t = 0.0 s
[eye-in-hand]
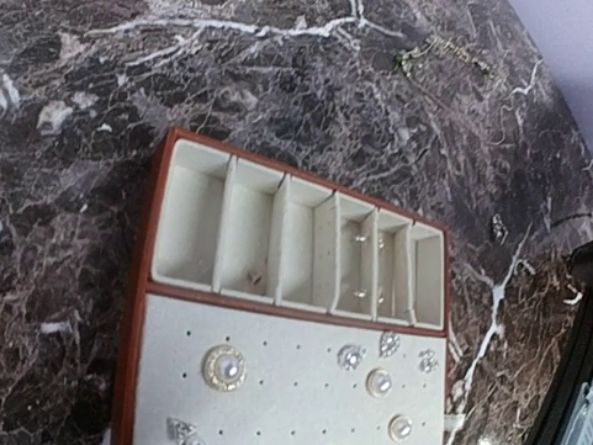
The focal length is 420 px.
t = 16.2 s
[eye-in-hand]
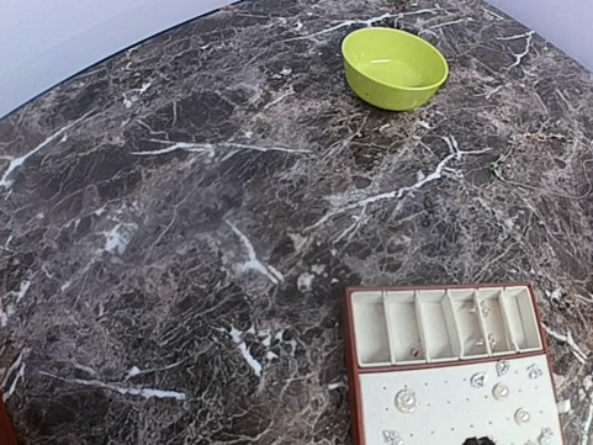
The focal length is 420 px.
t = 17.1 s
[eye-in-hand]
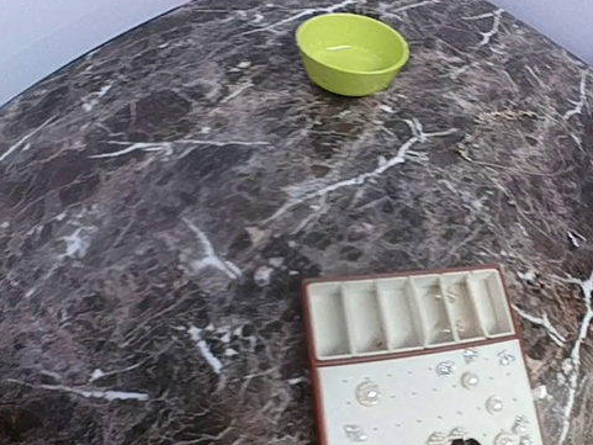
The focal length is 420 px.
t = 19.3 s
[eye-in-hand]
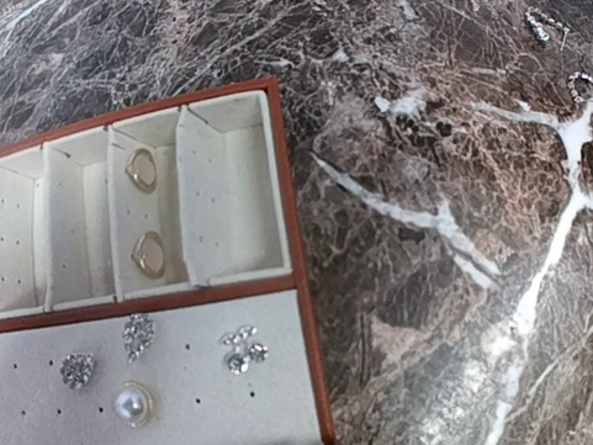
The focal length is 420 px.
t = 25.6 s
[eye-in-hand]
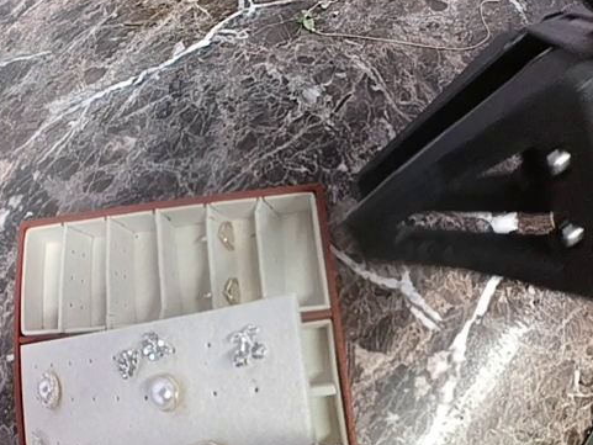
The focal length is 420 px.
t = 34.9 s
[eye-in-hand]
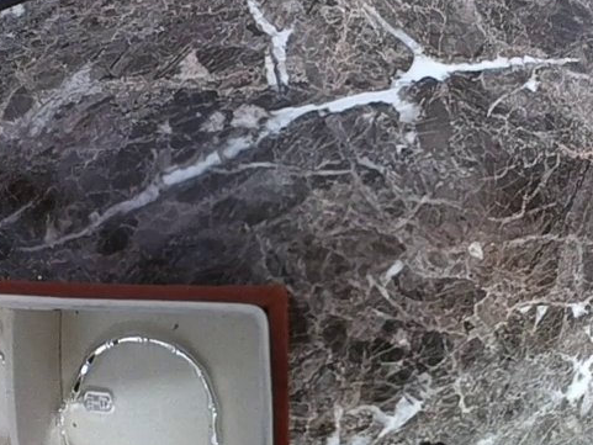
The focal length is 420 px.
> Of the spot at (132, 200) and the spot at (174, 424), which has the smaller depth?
the spot at (174, 424)
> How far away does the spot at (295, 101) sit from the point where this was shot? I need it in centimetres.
~17.1 centimetres
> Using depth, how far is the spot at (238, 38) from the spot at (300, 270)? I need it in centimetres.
~10.6 centimetres
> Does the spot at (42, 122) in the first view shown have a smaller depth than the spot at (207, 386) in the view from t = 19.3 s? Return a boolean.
false
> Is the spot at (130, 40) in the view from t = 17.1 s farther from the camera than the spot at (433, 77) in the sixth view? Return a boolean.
true
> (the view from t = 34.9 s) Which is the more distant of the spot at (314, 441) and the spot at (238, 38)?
the spot at (238, 38)
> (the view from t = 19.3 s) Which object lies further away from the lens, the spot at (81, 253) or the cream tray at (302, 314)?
the spot at (81, 253)
